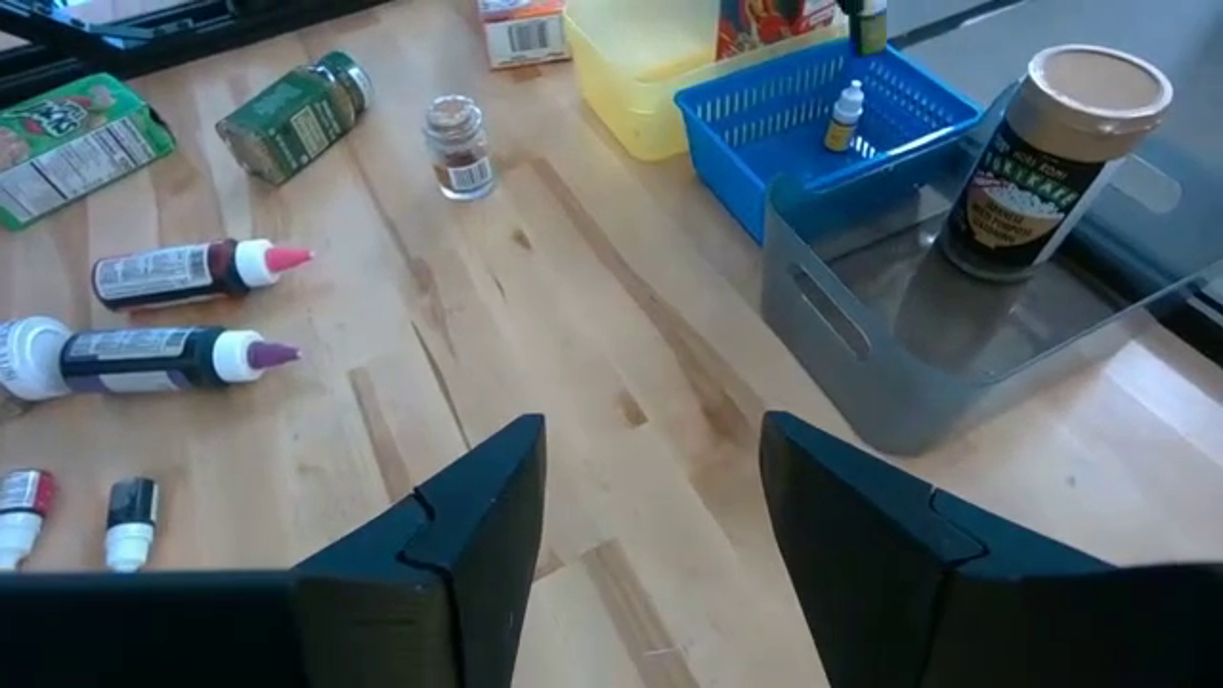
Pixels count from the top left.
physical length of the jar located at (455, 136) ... 0.07 m
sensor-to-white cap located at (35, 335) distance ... 0.32 m
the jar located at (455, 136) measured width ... 0.04 m
